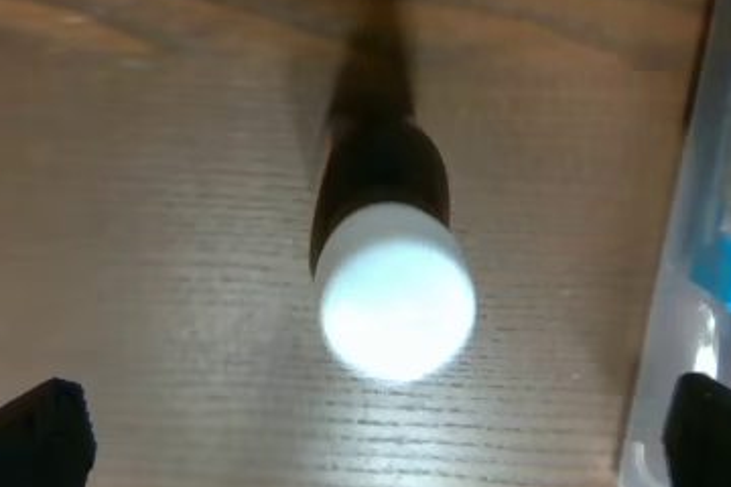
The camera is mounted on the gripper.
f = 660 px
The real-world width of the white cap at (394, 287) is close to 2.7 cm.
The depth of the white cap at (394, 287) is 11.9 cm.
